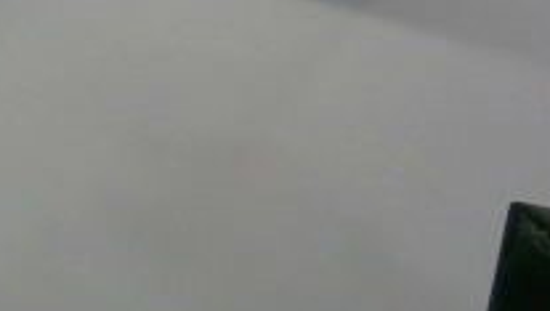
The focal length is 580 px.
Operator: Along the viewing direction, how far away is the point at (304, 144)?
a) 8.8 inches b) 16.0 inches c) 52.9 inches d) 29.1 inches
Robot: a
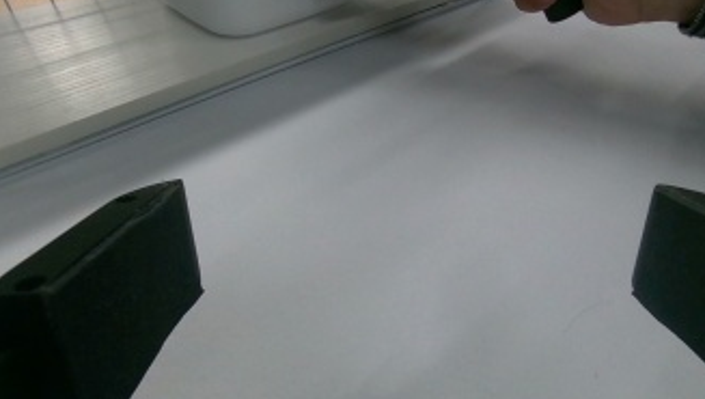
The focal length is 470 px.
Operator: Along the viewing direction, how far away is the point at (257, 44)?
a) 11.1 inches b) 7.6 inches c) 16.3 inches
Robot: a
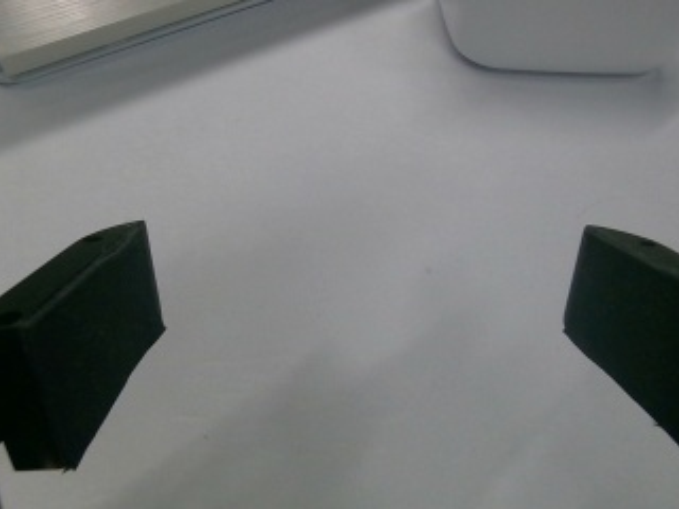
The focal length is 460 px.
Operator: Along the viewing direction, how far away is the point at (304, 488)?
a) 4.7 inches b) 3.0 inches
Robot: a
